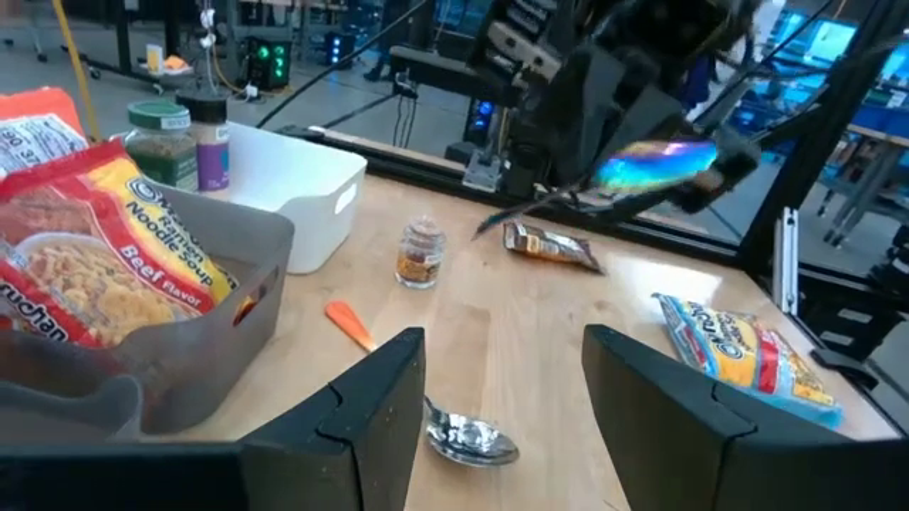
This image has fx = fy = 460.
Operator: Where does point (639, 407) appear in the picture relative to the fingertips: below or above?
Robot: Below
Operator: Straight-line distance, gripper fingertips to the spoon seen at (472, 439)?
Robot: 18.3 centimetres
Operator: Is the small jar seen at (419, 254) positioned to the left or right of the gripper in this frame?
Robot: Left
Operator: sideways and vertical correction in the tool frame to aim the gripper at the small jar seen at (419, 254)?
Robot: 4.6 centimetres left, then 8.3 centimetres down
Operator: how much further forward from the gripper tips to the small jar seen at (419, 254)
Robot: 29.8 centimetres
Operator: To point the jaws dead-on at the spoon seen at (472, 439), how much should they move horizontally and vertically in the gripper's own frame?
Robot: 0.2 centimetres left, then 13.7 centimetres down
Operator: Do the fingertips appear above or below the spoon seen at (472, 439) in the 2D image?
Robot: Above
